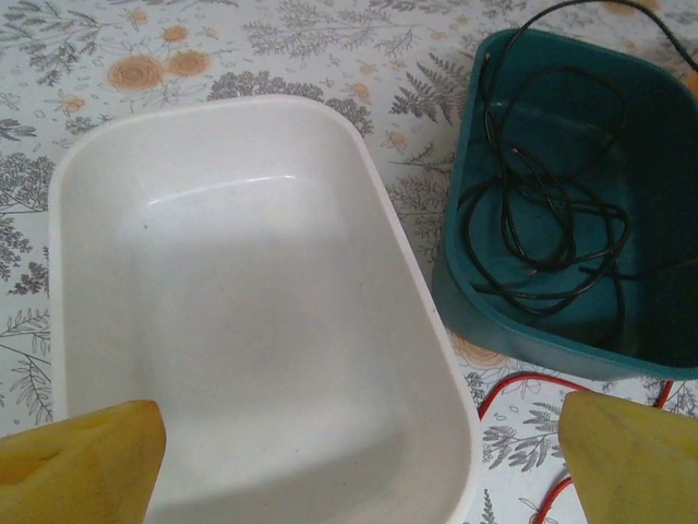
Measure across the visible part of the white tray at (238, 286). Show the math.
True size ≈ 16.7 cm
Edges: (52, 310), (434, 310)
Apparent size = 434 - 52 = 382 px
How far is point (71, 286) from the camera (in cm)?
19.1
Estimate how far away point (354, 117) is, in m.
0.34
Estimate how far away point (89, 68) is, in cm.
32.9
